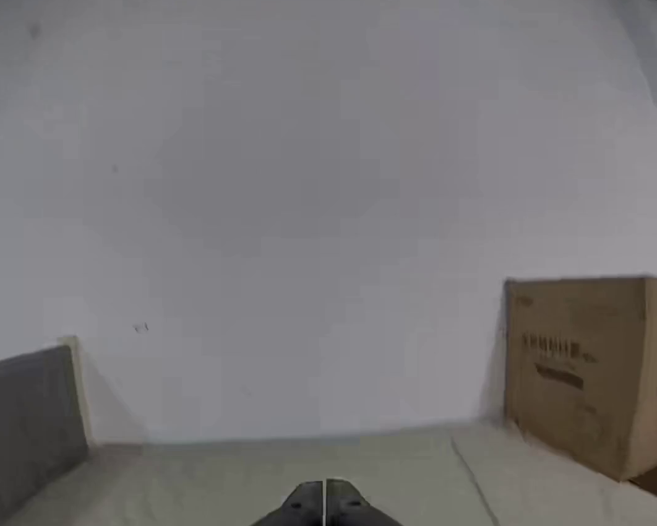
**Of the spot at pixel (455, 499) and the spot at pixel (395, 288), which sits deeper in the scene?**
the spot at pixel (395, 288)

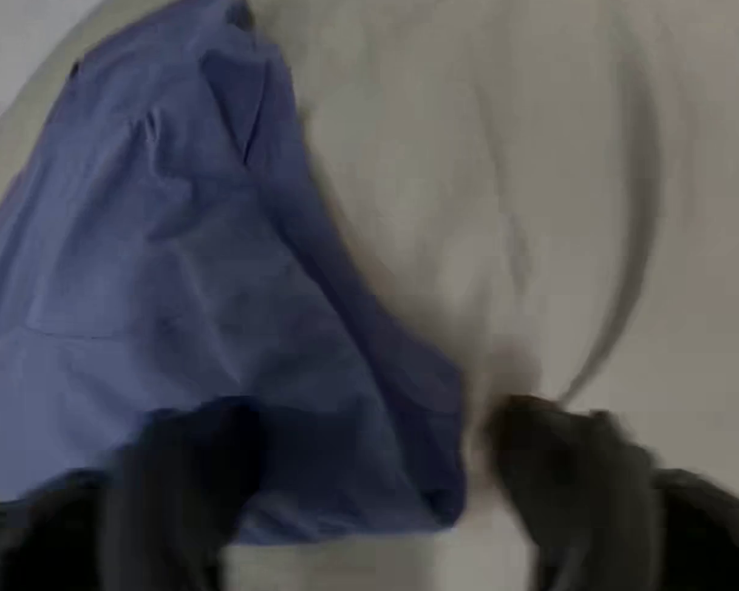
**Of the spot at pixel (370, 190) and the spot at pixel (317, 18), which sits deeper in the scene?**
the spot at pixel (317, 18)

